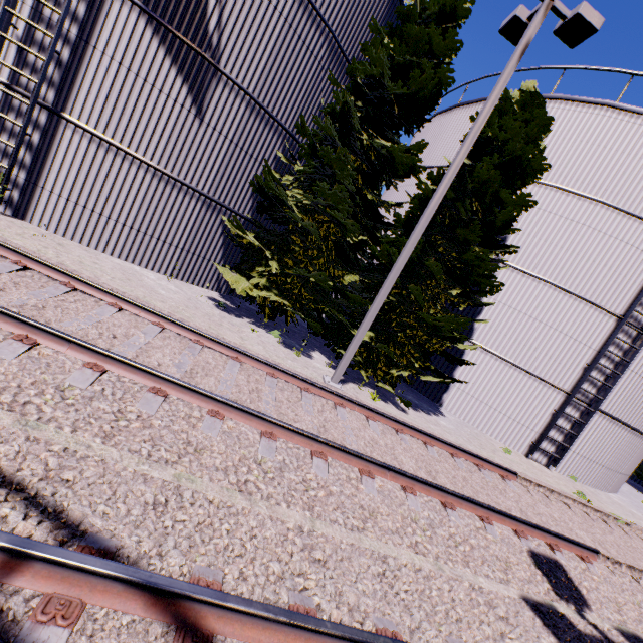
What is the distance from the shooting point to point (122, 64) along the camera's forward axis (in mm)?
7828

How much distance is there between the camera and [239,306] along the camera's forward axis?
34.5 feet

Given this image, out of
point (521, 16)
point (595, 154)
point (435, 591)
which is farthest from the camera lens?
point (595, 154)

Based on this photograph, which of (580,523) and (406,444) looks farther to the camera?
(580,523)

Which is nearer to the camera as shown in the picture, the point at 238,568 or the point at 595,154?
the point at 238,568

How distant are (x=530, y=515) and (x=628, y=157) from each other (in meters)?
12.0

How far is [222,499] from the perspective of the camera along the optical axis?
322 centimetres

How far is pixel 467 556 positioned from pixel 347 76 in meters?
13.5

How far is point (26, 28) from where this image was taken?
723 cm

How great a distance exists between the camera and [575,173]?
445 inches

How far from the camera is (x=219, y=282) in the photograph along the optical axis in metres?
11.4

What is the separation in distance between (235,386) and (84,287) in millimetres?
3226

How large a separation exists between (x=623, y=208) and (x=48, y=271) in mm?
16082

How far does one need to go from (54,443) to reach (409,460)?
535cm

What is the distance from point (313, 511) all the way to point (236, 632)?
172 cm

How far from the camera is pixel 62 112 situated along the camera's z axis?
779 cm

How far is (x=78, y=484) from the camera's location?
2.58m

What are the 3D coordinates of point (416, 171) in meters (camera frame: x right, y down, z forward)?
(3.07, -4.85, 10.38)

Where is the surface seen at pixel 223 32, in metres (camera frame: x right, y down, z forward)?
(-2.56, -7.55, 8.40)

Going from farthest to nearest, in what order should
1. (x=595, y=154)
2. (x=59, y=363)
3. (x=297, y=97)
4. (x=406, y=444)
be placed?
1. (x=595, y=154)
2. (x=297, y=97)
3. (x=406, y=444)
4. (x=59, y=363)

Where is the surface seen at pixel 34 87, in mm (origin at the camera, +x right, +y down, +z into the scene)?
(-6517, -5307, 7305)

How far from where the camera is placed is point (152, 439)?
3469 mm
